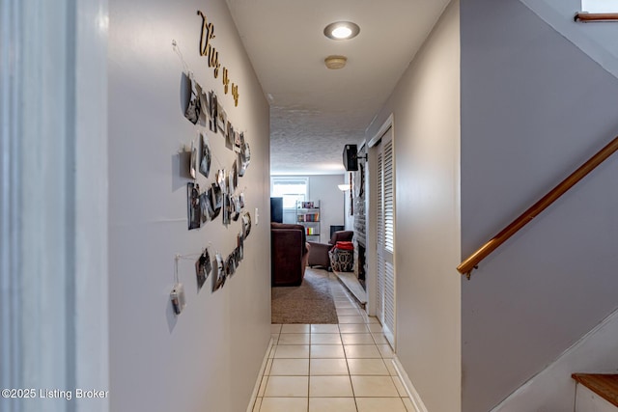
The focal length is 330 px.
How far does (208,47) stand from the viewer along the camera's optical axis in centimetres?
118

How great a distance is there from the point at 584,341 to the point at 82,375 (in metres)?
1.80

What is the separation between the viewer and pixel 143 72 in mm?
719

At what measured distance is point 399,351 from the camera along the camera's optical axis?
8.35 feet

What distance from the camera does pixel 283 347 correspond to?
3.01 metres

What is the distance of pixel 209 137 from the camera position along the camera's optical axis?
45.8 inches

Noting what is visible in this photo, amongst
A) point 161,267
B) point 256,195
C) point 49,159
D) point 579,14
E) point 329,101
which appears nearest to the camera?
point 49,159

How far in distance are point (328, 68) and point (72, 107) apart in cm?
207

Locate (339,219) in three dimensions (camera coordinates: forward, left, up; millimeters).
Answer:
(9195, -855, -380)

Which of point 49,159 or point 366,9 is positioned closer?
point 49,159

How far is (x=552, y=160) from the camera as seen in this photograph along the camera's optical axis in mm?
1412

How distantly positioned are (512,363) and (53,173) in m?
1.71

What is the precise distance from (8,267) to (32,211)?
0.06m

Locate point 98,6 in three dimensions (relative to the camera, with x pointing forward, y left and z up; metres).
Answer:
(0.41, 0.26, 0.25)

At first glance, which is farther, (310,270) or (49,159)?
(310,270)

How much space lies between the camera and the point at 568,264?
55.4 inches

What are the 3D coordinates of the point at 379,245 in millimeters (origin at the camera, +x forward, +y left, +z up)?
(3627, -776, -439)

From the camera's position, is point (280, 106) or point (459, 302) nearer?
point (459, 302)

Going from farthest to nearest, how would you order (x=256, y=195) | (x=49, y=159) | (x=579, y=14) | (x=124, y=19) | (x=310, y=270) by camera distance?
(x=310, y=270) → (x=256, y=195) → (x=579, y=14) → (x=124, y=19) → (x=49, y=159)

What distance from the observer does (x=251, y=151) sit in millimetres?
2066

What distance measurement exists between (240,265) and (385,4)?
1.47 m

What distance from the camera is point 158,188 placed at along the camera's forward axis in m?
0.79

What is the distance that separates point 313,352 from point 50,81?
2955 millimetres
